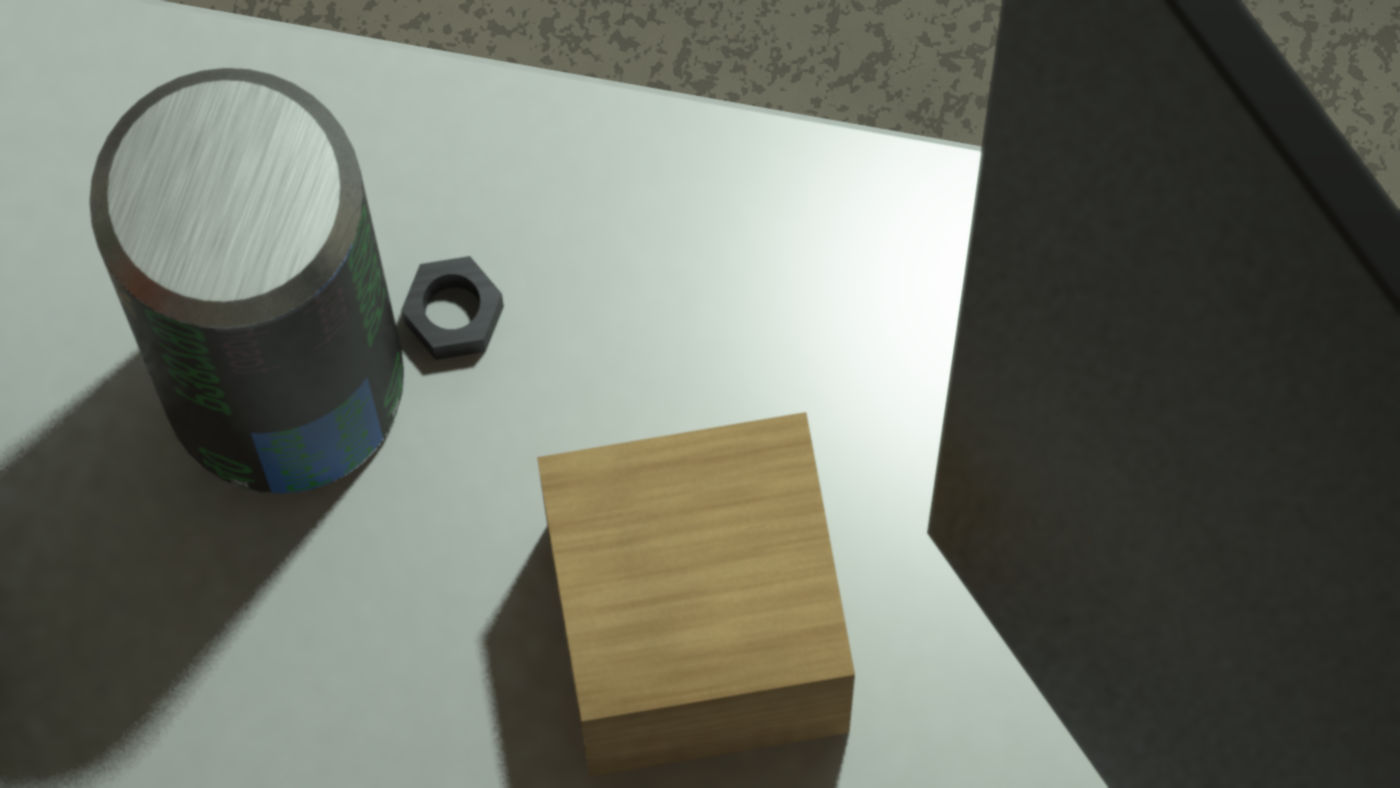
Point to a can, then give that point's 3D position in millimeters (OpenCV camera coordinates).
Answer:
(251, 277), at (-86, -22, 973)

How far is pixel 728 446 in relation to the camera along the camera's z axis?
41.07 inches

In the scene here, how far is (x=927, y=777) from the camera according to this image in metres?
1.08

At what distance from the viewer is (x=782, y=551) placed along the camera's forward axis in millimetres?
1037

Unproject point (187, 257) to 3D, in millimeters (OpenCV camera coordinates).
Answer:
(-99, -26, 974)

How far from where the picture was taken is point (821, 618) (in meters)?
1.03

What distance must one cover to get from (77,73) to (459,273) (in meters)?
0.10

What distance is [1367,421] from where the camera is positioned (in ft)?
2.14

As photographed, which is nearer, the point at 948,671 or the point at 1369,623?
the point at 1369,623

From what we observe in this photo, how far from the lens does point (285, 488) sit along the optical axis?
1.09 metres

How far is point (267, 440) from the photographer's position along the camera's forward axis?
105.3 centimetres

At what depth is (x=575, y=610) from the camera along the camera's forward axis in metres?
1.03

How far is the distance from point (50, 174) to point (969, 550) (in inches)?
10.66

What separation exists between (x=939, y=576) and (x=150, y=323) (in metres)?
0.20

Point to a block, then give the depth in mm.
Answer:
(698, 593), 1035 mm

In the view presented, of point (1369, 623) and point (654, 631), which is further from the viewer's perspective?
point (654, 631)

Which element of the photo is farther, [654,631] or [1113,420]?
[654,631]

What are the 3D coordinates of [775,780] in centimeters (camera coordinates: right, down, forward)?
(1.6, 8.3, 108.1)

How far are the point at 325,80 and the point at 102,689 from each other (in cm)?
14.6
